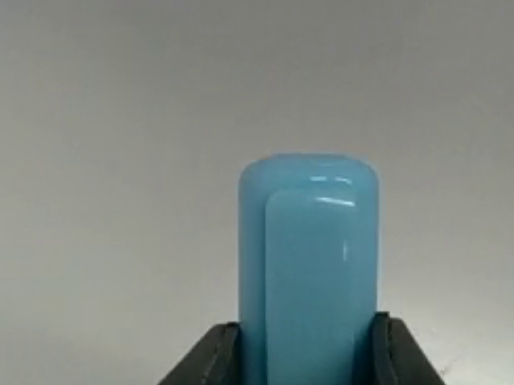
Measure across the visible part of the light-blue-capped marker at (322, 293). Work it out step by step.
Actual size ≈ 2.3 cm
Opposite edges: (241, 293), (376, 293)
Apparent size = 376 - 241 = 135 px
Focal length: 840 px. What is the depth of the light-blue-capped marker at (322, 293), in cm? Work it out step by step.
Distance = focal length × actual size / apparent size = 840 × 2.3 / 135 = 14.3 cm
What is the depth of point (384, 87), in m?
0.364
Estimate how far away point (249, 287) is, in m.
0.142
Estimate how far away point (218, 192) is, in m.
0.339
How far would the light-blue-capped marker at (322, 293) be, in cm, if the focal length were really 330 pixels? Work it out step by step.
Distance = focal length × actual size / apparent size = 330 × 2.3 / 135 = 5.6 cm
